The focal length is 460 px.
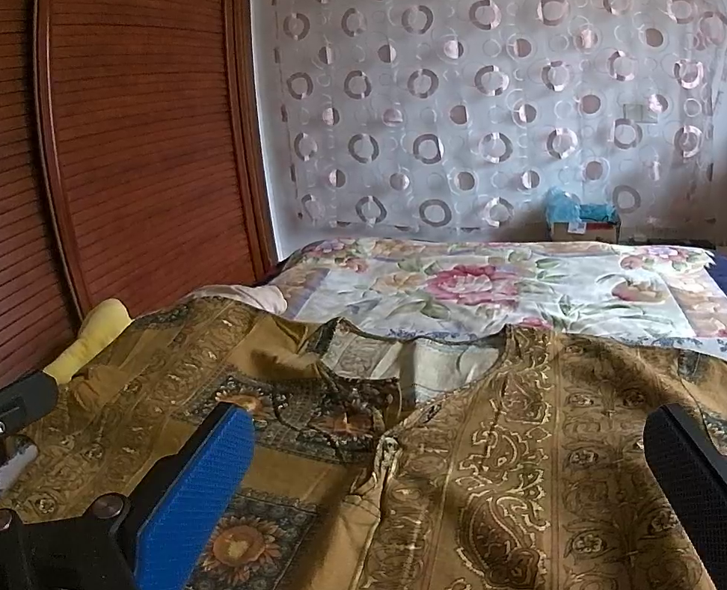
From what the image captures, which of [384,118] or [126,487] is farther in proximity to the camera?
[384,118]

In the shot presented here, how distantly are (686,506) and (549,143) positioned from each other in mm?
2071

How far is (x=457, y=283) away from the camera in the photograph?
1261mm

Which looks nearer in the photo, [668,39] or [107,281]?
[107,281]

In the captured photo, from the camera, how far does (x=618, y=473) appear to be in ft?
0.798

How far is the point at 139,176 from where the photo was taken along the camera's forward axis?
0.988m

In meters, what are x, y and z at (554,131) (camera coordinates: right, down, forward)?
(0.826, -0.727, 1.833)

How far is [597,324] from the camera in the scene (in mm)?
933

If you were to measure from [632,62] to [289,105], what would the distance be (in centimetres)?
163.8

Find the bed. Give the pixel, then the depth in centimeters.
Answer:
[497,289], 119.3 centimeters

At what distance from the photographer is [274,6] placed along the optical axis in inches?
79.00

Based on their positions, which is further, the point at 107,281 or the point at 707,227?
the point at 707,227

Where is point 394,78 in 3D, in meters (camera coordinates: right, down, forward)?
(0.114, -0.989, 1.965)

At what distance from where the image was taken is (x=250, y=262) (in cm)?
144.5

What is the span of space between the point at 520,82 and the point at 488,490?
1.953 metres

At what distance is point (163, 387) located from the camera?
1.271 ft

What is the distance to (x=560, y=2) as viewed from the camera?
1.582 meters

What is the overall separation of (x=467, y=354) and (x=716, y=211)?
6.632 ft
